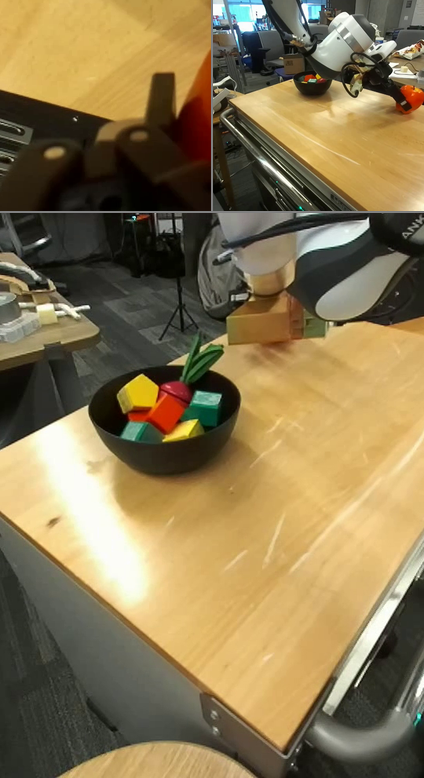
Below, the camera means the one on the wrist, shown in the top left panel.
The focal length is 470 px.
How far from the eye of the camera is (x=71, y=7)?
171 mm

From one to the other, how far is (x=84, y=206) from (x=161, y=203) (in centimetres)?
3.0

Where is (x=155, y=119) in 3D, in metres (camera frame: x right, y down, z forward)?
(0.014, 0.004, 0.129)

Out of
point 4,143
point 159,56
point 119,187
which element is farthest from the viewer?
point 4,143

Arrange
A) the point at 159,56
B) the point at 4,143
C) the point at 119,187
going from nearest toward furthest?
the point at 119,187 → the point at 159,56 → the point at 4,143

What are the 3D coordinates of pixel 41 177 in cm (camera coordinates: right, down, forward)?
(-1.3, 1.5, 10.6)

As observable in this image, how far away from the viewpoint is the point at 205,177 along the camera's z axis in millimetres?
91

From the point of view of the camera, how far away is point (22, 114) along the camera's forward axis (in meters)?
1.484

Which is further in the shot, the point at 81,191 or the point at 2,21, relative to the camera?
the point at 2,21

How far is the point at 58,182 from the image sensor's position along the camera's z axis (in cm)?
10.6

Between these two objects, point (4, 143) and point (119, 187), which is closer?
point (119, 187)

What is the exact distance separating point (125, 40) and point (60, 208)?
9.3 cm

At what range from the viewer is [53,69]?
0.239m

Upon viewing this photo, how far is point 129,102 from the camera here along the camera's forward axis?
0.269 meters

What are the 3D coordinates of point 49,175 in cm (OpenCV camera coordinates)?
(-1.1, 1.5, 10.6)

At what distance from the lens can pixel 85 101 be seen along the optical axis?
11.12 inches

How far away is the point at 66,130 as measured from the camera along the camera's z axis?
1.570m

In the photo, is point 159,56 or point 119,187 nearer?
point 119,187

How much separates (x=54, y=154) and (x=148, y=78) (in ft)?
0.383

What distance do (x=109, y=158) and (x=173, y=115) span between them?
2.8 centimetres

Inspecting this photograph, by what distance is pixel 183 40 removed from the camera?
6.97 inches

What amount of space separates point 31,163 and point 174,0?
0.072m

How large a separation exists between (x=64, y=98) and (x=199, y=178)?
19.9 cm
